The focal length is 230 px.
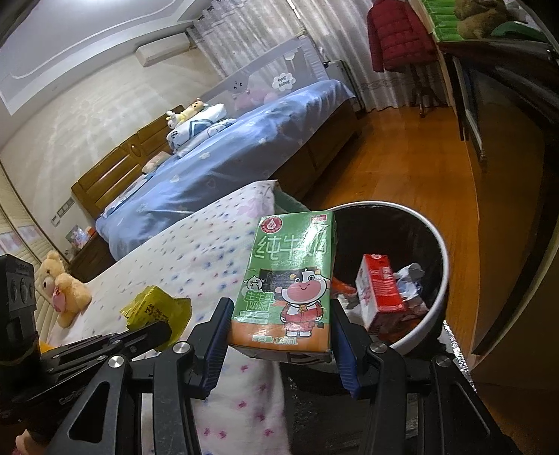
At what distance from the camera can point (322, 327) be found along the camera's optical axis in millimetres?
89

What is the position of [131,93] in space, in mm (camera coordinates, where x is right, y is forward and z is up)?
(-1715, 1956, 1611)

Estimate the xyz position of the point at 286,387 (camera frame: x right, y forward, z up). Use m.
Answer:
(0.006, 0.169, -0.141)

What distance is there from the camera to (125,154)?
2.008 metres

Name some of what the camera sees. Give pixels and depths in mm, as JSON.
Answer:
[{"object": "white round trash bin", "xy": [435, 305], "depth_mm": 131}, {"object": "green cardboard milk carton", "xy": [292, 282], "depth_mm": 106}]

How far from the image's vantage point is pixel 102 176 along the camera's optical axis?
184.4 centimetres

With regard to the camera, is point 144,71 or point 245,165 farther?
point 144,71

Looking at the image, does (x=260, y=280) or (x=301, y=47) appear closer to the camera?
(x=260, y=280)

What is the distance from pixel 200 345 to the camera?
75mm

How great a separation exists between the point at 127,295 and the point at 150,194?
46.3 cm

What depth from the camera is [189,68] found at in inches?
95.16

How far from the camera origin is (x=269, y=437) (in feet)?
0.364

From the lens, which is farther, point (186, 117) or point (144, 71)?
point (144, 71)

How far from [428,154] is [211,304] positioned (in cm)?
129.5

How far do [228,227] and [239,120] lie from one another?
5.012ft

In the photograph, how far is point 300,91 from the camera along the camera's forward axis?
1.260 m

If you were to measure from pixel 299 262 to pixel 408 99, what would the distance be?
238.9 centimetres

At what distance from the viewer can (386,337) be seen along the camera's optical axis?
0.197 meters
